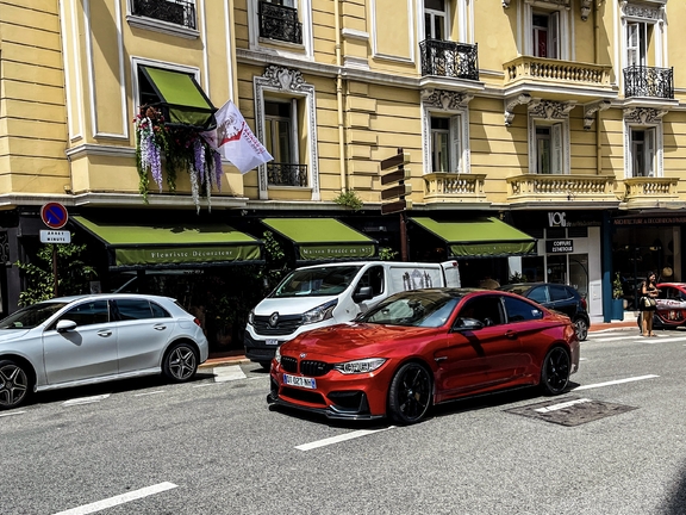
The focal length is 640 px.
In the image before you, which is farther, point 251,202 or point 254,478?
point 251,202

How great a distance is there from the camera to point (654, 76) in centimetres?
2396

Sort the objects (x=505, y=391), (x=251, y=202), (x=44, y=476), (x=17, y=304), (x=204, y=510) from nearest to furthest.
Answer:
(x=204, y=510) < (x=44, y=476) < (x=505, y=391) < (x=17, y=304) < (x=251, y=202)

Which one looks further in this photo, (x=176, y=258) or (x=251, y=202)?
(x=251, y=202)

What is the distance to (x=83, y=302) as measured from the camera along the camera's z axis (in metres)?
9.63

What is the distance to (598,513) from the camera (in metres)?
4.61

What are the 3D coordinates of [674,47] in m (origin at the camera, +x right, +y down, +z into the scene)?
(12.62, -8.00, 24.52)

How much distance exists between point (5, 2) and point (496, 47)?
47.8ft

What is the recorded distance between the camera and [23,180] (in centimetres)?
1309

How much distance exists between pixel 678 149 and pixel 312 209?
16.0 metres

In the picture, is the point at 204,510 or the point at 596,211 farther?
the point at 596,211

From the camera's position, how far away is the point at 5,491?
5101mm

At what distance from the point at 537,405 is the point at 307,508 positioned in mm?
4337

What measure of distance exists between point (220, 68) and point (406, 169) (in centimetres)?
555

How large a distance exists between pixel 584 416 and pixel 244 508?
454 cm

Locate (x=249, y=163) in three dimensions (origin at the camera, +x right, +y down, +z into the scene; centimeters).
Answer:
(-220, -220, 1499)

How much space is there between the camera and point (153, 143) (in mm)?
13667

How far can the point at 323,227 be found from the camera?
16994 millimetres

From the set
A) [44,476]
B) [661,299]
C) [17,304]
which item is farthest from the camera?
[661,299]

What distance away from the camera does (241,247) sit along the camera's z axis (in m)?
14.4

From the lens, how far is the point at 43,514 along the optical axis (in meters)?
4.57

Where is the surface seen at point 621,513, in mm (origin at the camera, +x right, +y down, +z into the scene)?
(1997, 1835, 4620)

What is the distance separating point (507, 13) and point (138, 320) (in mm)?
16888
